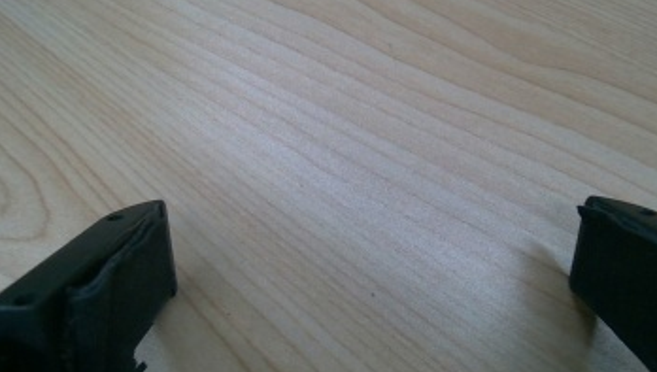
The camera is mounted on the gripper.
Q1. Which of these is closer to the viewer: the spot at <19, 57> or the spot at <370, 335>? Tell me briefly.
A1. The spot at <370, 335> sits closer.

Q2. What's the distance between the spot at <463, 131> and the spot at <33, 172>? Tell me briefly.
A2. Looks like 13.4 centimetres.

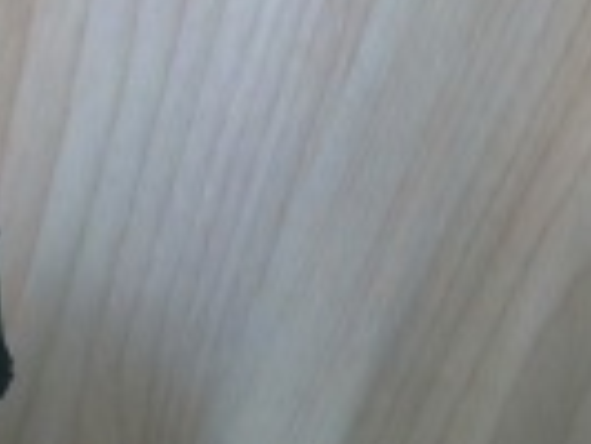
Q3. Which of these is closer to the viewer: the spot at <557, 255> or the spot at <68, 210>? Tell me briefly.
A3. The spot at <557, 255> sits closer.

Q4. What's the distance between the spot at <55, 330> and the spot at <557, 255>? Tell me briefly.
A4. Looks like 8.3 centimetres.

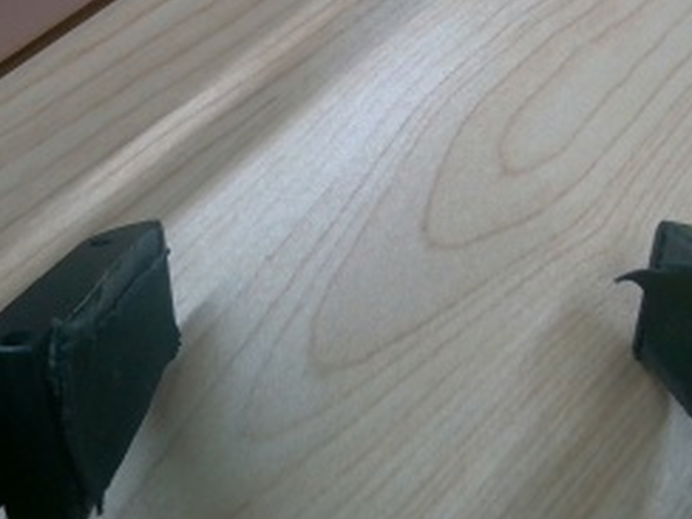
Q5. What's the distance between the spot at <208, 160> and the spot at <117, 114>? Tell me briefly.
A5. Looks like 2.2 centimetres.

